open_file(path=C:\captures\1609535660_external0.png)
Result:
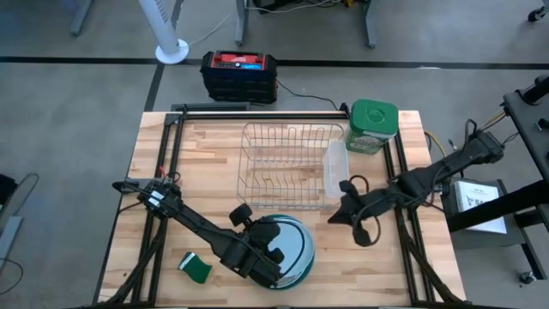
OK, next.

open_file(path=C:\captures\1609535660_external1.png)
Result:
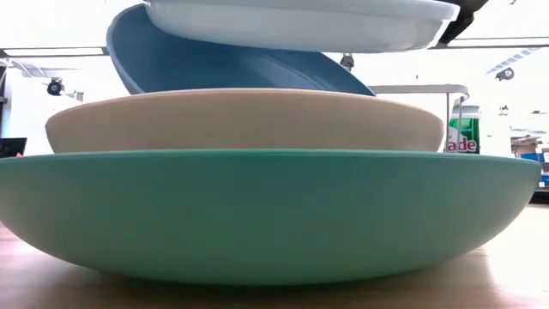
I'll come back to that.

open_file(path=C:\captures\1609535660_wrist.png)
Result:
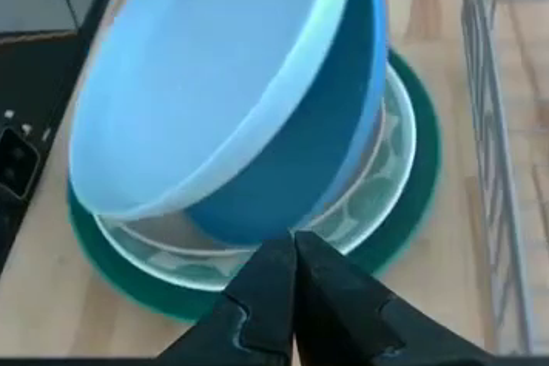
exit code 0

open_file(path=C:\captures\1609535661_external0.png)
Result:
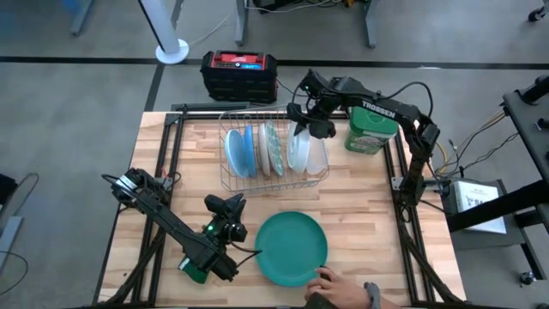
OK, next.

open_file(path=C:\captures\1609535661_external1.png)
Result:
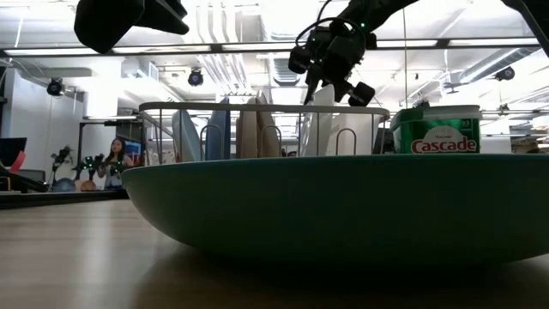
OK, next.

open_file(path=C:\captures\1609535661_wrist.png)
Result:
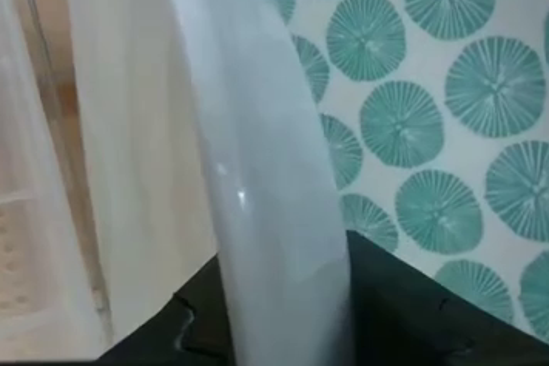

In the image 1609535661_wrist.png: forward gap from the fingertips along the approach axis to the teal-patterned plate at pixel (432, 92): 3.0 in
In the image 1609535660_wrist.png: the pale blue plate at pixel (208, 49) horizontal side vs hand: left
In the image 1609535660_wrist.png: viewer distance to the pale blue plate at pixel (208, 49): 10.3 in
